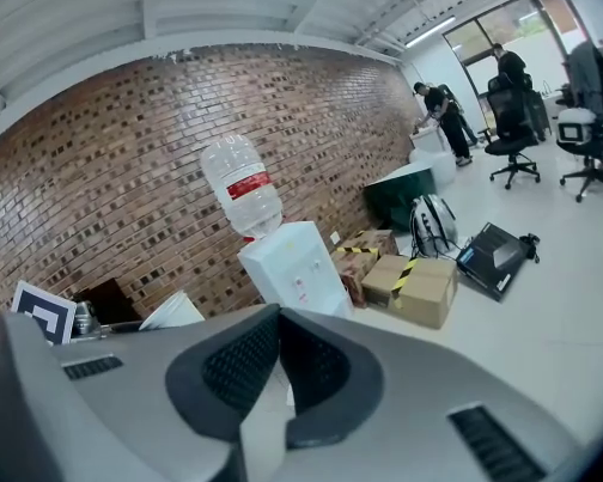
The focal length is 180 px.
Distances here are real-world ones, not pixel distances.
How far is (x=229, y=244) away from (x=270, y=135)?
88.8 cm

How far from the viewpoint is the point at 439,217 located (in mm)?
1070

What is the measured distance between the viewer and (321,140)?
1.51 m

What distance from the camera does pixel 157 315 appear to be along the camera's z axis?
15.1 cm

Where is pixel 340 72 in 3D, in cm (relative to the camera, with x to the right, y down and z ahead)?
(57.0, -209.6, 170.4)

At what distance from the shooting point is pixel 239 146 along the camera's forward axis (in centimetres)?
59.9

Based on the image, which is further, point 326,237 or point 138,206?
point 326,237

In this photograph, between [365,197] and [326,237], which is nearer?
[326,237]

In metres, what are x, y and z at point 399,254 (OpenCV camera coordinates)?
(0.835, 0.125, 1.488)

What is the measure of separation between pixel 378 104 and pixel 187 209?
9.311 feet

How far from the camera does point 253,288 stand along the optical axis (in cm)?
121.0

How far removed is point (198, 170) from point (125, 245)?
2.118 ft

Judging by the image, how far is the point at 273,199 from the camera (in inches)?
27.45

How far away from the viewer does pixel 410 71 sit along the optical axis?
2644mm

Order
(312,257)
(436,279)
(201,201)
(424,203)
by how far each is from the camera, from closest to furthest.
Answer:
(312,257)
(436,279)
(201,201)
(424,203)

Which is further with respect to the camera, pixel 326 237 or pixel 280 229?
pixel 326 237

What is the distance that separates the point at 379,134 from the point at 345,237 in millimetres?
1547

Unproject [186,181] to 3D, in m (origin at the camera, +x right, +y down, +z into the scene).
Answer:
(-0.707, -0.358, 0.926)

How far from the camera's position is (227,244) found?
1101mm

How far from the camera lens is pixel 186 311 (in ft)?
0.60

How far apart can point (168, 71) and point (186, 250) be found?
1331 millimetres

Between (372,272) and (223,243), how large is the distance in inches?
39.89

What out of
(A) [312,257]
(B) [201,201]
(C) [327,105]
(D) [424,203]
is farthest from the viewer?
(C) [327,105]
